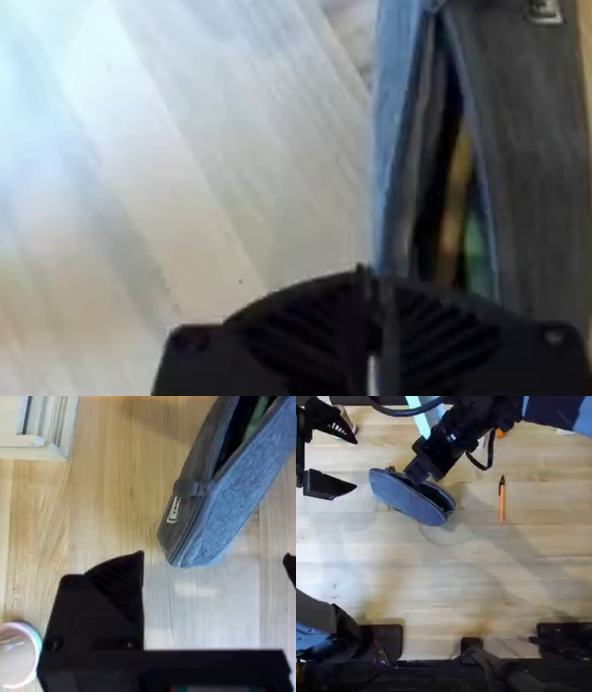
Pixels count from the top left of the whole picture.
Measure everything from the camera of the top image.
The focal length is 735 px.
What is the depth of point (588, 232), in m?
0.264
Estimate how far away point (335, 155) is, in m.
0.347
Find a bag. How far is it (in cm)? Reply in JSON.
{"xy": [522, 111], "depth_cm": 25.1}
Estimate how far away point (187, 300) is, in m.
0.367
